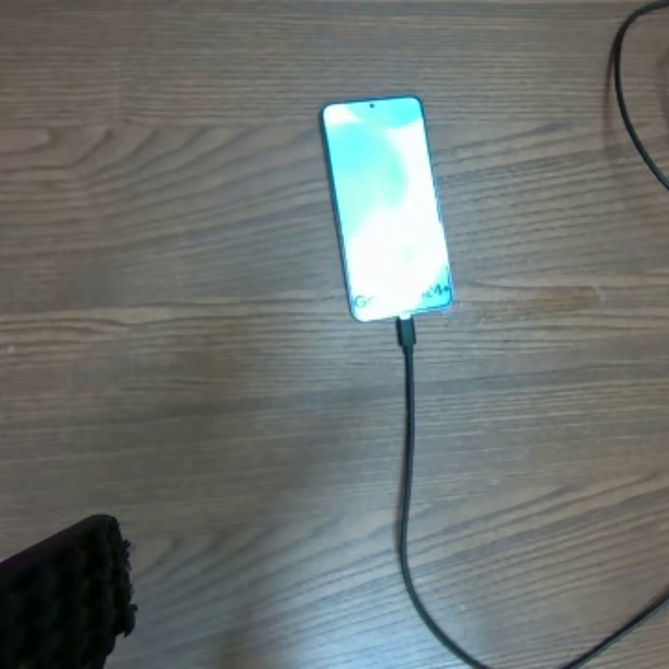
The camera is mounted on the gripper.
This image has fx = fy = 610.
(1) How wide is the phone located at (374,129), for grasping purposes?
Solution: 7.4 centimeters
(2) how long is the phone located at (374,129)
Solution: 15.6 centimeters
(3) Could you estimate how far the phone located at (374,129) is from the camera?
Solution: 43.7 centimeters
